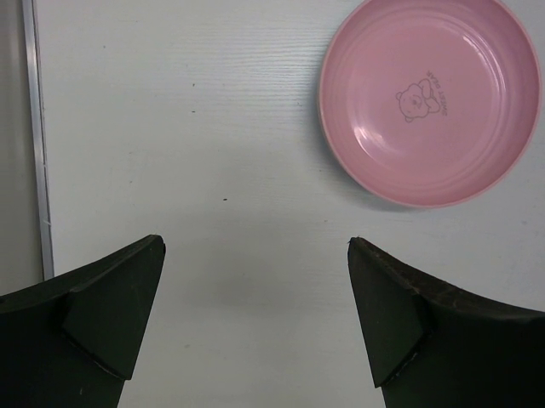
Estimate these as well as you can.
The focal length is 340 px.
The pink plate at pixel (430, 102) lies at roughly 32.0 cm from the camera.
The distance of the pink plate at pixel (430, 102) from pixel (393, 345) is about 29.1 cm.
The photo places pixel (283, 133) at a depth of 34.2 cm.
